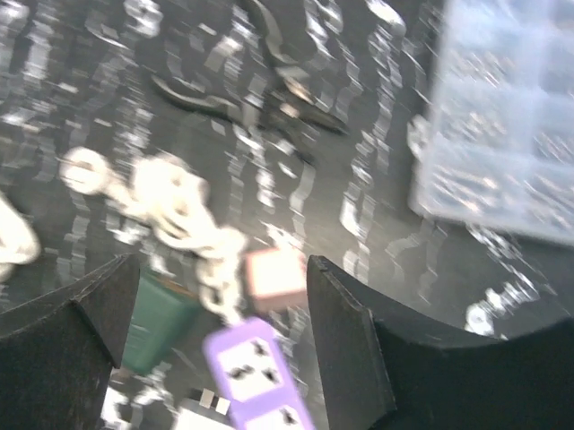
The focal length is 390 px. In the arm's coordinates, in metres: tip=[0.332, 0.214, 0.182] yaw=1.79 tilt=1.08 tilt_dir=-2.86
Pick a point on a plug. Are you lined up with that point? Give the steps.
Plug: pixel (277, 291)
Going straight down, the gripper lands at: (248, 282)
Offset right in the picture ≈ 0.022 m
Offset up in the picture ≈ -0.008 m
Picture right, in the arm's axes = (cos(yaw), sin(yaw)) = (cos(1.79), sin(1.79)) = (-0.217, 0.976)
Picture up, in the arm's axes = (-sin(yaw), cos(yaw)) = (-0.976, -0.217)
Move = offset right × picture right + offset up × picture up = 0.022 × (-0.217, 0.976) + (-0.008) × (-0.976, -0.217) = (0.003, 0.023) m
New position = tip + move = (0.332, 0.214) + (0.003, 0.023) = (0.335, 0.237) m
Length of the move = √(0.003² + 0.023²) = 0.023 m
Lined up (within 0.02 m)? 0.023 ≥ 0.02, so no
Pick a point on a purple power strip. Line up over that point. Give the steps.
Purple power strip: pixel (243, 353)
Going straight down, the gripper lands at: (248, 282)
Offset right in the picture ≈ -0.003 m
Offset up in the picture ≈ -0.051 m
Picture right, in the arm's axes = (cos(yaw), sin(yaw)) = (cos(1.79), sin(1.79)) = (-0.217, 0.976)
Picture up, in the arm's axes = (-sin(yaw), cos(yaw)) = (-0.976, -0.217)
Move = offset right × picture right + offset up × picture up = -0.003 × (-0.217, 0.976) + (-0.051) × (-0.976, -0.217) = (0.050, 0.008) m
New position = tip + move = (0.332, 0.214) + (0.050, 0.008) = (0.382, 0.222) m
Length of the move = √(0.050² + 0.008²) = 0.051 m
Lined up already (within 0.02 m)? 0.051 ≥ 0.02, so no
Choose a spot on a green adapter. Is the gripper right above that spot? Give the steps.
Green adapter: pixel (167, 306)
Going straight down, the gripper lands at: (248, 282)
Offset right in the picture ≈ -0.051 m
Offset up in the picture ≈ -0.017 m
Picture right, in the arm's axes = (cos(yaw), sin(yaw)) = (cos(1.79), sin(1.79)) = (-0.217, 0.976)
Picture up, in the arm's axes = (-sin(yaw), cos(yaw)) = (-0.976, -0.217)
Move = offset right × picture right + offset up × picture up = -0.051 × (-0.217, 0.976) + (-0.017) × (-0.976, -0.217) = (0.028, -0.046) m
New position = tip + move = (0.332, 0.214) + (0.028, -0.046) = (0.360, 0.168) m
Length of the move = √(0.028² + (-0.046)²) = 0.054 m
Lined up (within 0.02 m)? 0.054 ≥ 0.02, so no
